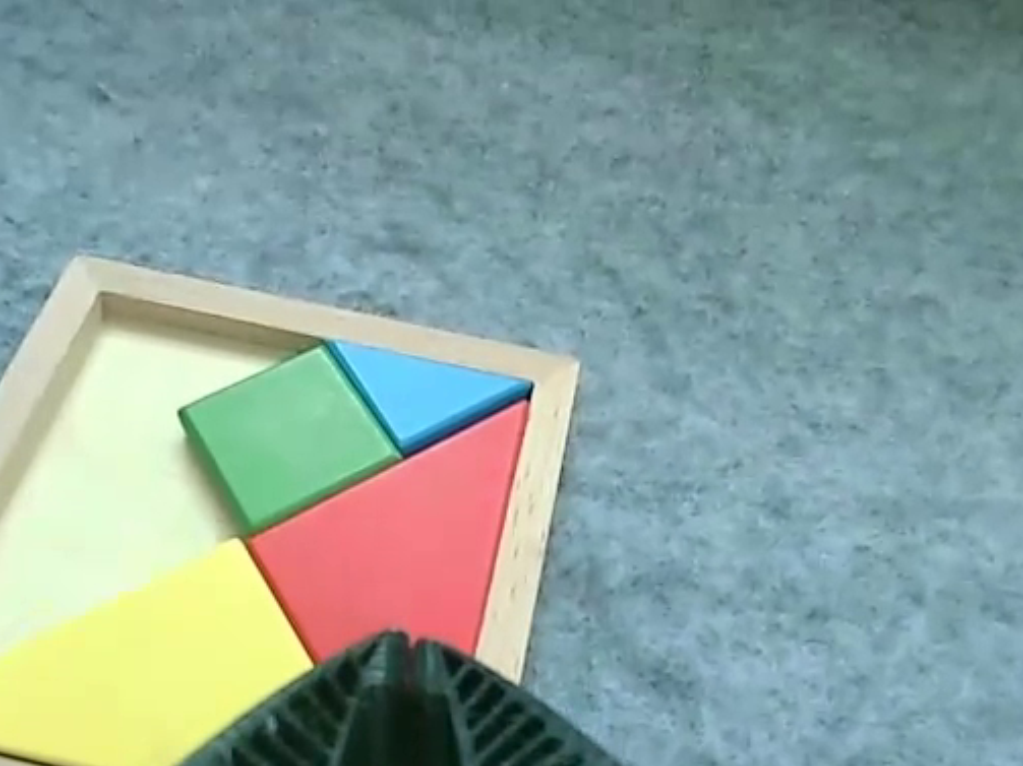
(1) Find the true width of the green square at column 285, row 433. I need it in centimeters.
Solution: 3.5
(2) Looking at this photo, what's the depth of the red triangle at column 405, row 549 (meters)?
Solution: 0.181
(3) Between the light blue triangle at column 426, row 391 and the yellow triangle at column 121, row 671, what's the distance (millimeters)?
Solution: 83
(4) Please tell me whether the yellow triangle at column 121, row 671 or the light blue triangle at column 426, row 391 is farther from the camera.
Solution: light blue triangle
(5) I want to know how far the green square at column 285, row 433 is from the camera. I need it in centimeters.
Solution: 19.2
